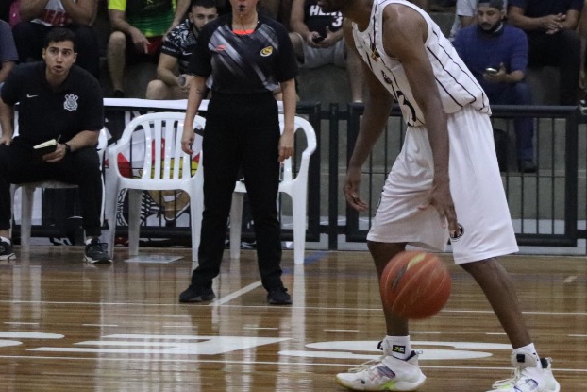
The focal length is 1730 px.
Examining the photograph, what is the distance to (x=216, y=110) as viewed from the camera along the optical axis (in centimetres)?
1066

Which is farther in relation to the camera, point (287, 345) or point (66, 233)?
point (66, 233)

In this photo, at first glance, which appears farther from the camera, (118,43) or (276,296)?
(118,43)

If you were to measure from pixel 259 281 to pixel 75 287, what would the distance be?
1.34 m

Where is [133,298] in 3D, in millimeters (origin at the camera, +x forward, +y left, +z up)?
(11005, 1018, -655)

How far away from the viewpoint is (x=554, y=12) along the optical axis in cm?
1597

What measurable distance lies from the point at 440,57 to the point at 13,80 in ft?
23.7

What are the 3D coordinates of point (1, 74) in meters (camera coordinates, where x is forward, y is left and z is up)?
(15.39, 2.60, 1.08)

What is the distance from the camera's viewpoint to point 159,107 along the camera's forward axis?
48.2ft

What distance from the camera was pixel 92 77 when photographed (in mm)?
13730

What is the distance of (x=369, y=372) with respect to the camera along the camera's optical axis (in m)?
7.36

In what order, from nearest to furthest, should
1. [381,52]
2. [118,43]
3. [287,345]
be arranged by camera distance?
[381,52] < [287,345] < [118,43]

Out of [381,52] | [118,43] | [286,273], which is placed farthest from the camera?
[118,43]

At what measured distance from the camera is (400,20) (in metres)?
6.87

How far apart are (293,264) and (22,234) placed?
2268mm

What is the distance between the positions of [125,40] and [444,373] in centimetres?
868

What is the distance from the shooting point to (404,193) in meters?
7.16

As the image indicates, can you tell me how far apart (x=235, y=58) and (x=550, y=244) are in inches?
198

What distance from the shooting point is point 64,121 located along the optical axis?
44.7 ft

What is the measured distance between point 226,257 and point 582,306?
4.00 meters

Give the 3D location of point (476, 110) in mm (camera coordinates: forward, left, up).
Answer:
(7124, -750, 353)

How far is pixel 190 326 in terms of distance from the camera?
31.6 ft

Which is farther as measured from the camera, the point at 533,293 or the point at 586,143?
the point at 586,143
